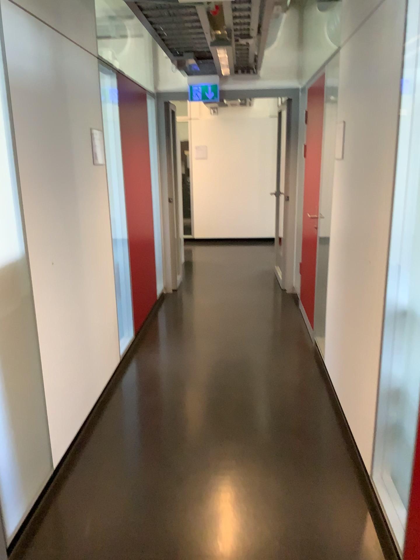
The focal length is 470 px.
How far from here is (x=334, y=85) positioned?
2.94 meters

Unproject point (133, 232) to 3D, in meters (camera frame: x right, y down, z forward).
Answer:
(-0.65, -0.36, 4.03)

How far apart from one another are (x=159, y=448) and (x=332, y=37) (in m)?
2.60

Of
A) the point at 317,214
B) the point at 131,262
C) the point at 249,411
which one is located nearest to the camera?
the point at 249,411

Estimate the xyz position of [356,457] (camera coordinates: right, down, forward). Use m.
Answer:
(0.72, 0.89, 2.26)

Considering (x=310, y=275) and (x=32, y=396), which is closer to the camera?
(x=32, y=396)

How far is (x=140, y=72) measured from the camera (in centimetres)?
487

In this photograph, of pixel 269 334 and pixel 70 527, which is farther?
pixel 269 334

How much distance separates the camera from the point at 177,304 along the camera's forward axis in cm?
491

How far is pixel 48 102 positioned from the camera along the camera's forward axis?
2209mm

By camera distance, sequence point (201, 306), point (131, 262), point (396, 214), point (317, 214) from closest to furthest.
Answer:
point (396, 214)
point (317, 214)
point (131, 262)
point (201, 306)

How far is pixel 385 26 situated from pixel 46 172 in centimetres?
159

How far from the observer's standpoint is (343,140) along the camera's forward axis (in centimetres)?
244

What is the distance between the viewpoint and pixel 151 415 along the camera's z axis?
282 centimetres

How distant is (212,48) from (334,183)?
1394 millimetres

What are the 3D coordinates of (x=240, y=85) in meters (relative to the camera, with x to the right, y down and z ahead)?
(0.33, -1.98, 4.88)

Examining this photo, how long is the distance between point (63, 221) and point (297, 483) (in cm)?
175

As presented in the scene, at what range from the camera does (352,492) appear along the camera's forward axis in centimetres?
217

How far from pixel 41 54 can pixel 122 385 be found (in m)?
2.08

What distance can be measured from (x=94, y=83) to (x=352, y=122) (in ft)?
5.18

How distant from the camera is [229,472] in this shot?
7.59ft

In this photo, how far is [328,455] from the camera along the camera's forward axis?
2.43 metres

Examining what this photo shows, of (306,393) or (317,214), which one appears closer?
(306,393)
